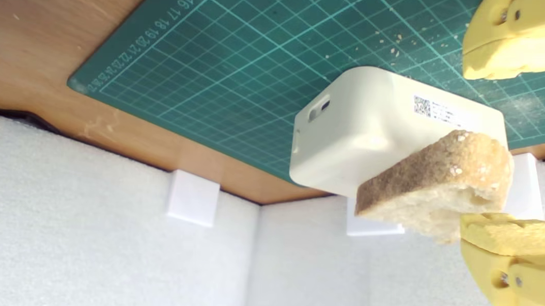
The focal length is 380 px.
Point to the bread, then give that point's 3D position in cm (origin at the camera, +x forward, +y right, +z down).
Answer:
[438,186], at (23.1, 9.7, 1.9)

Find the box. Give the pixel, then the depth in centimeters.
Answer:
(376, 125), 25.3 centimeters

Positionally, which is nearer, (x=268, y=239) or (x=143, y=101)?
(x=143, y=101)

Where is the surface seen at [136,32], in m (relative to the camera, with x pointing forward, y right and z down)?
(0.266, -0.095, -0.084)

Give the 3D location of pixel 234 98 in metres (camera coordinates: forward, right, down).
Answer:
(0.331, -0.033, -0.047)

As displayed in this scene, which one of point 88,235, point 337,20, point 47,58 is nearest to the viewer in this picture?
point 337,20

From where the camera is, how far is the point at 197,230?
1.732 ft

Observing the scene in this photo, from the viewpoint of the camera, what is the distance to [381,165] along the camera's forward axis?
10.85 inches

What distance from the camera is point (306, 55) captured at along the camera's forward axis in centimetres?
26.8

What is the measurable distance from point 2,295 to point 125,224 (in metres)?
0.140

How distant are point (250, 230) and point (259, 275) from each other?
6.7 cm

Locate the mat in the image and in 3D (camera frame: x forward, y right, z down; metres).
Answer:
[247, 36], at (0.257, -0.017, -0.078)

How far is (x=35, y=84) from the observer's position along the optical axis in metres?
0.355

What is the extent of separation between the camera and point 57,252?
417 millimetres

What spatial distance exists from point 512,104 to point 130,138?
37.3cm

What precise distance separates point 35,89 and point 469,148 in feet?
1.216

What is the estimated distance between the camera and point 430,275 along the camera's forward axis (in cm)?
40.6

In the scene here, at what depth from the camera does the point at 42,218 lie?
41.6 centimetres

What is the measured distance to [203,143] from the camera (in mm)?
426

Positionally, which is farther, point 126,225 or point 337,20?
point 126,225
